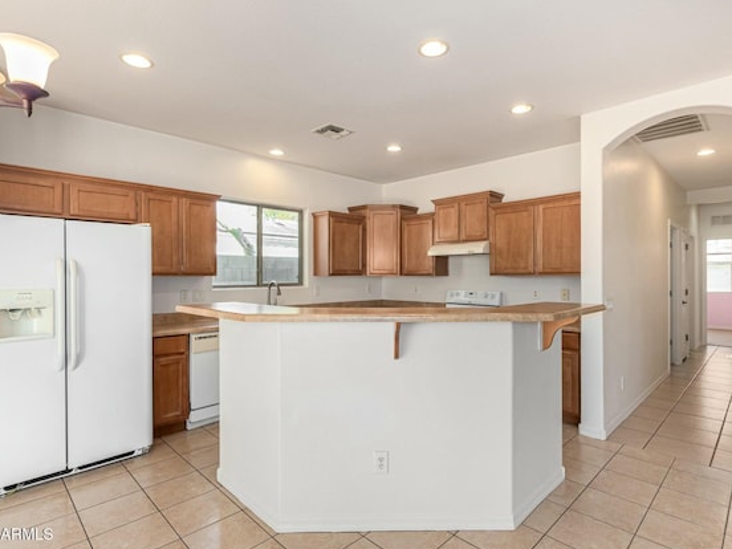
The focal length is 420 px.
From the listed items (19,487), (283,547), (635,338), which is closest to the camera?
(283,547)

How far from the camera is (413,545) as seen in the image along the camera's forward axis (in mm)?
2083

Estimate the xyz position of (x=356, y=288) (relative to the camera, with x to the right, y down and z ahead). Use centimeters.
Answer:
(-13, 20, 590)

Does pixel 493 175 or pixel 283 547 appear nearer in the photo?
pixel 283 547

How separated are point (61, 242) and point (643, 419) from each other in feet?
16.4

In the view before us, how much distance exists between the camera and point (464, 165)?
5.19 m

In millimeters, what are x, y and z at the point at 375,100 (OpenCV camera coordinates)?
(82, -1345, 3238)

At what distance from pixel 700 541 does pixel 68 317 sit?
3.97 metres

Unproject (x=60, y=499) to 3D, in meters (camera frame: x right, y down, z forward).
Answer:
(-1.88, 1.38, 2.66)

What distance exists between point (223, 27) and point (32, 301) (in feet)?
6.92

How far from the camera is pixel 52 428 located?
2866 mm

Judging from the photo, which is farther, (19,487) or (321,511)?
(19,487)

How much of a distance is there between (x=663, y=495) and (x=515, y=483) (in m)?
1.10

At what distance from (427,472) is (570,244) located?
2.73 meters

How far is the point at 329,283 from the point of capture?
220 inches

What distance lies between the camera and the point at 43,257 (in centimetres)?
284

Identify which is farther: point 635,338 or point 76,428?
point 635,338

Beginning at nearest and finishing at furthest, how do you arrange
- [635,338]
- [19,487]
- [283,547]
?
[283,547], [19,487], [635,338]

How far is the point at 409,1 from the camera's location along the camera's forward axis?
206 centimetres

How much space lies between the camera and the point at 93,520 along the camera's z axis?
241 centimetres

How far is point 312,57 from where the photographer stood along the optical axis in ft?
8.58

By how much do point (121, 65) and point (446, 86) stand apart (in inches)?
84.5

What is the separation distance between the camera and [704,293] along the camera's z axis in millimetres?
7434
